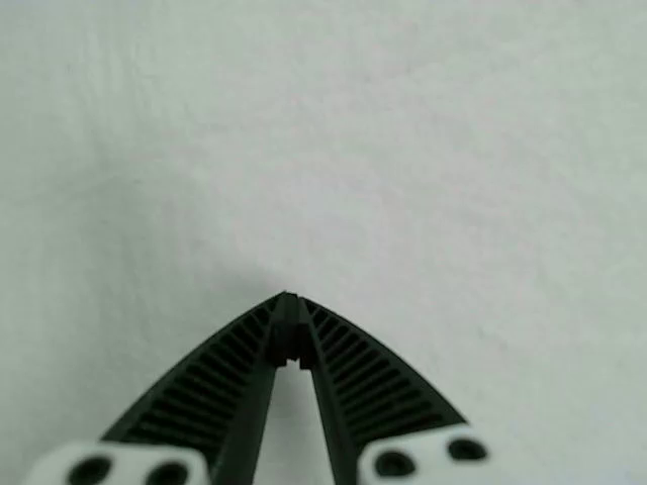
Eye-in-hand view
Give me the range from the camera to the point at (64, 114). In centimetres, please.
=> 18.7 cm
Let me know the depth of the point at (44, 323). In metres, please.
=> 0.178 m
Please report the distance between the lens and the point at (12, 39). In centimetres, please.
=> 20.0 cm
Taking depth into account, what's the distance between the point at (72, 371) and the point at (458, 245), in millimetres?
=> 147 mm
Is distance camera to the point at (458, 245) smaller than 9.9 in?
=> yes
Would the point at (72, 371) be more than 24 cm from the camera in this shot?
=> no
